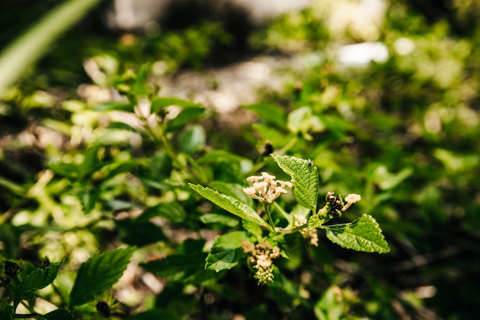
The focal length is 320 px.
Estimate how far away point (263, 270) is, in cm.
16.8
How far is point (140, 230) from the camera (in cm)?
25.5
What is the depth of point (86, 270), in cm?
19.8
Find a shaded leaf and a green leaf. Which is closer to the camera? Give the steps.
Shaded leaf: pixel (182, 268), depth ≈ 20.6 cm
Green leaf: pixel (230, 204), depth ≈ 15.2 cm
Comparison: 15.2 < 20.6
Closer to the camera: green leaf
